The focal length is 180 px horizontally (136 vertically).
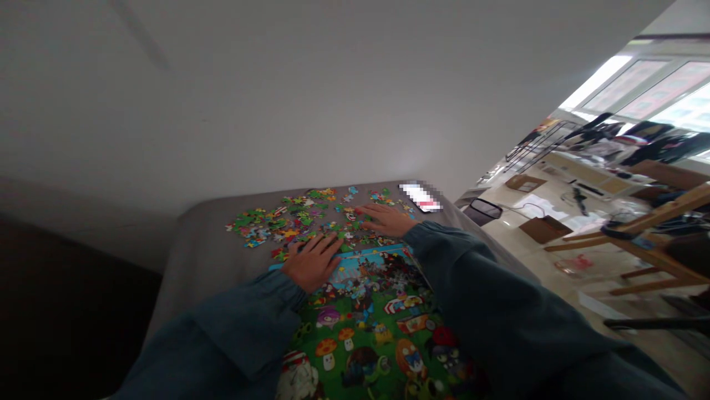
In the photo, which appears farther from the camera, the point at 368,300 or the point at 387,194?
the point at 387,194

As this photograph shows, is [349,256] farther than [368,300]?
Yes

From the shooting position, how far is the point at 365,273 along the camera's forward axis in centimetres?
34.8

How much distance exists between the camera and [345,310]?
0.947ft

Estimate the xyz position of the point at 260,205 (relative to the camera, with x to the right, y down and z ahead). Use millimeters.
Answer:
(-241, 16, 430)

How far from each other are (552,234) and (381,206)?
6.408 feet

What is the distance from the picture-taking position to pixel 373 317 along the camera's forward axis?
0.943 feet

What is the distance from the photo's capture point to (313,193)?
0.500 metres

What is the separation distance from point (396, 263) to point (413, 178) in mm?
415

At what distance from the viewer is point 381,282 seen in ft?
1.111

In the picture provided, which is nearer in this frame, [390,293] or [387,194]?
[390,293]

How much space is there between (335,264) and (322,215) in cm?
16.1

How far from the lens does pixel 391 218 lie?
37.7 centimetres

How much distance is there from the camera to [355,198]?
1.712 feet

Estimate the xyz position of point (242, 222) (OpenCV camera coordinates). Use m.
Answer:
(-0.252, 0.061, 0.379)

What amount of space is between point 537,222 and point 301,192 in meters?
2.148

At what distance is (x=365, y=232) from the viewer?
16.88 inches

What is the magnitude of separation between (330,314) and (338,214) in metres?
0.261

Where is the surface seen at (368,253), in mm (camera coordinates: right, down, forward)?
(18, 152, 385)

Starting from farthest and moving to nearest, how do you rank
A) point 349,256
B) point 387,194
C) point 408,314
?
point 387,194 → point 349,256 → point 408,314

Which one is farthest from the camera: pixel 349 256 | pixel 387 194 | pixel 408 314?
pixel 387 194

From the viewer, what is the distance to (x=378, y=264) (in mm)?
367

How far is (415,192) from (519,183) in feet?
8.139
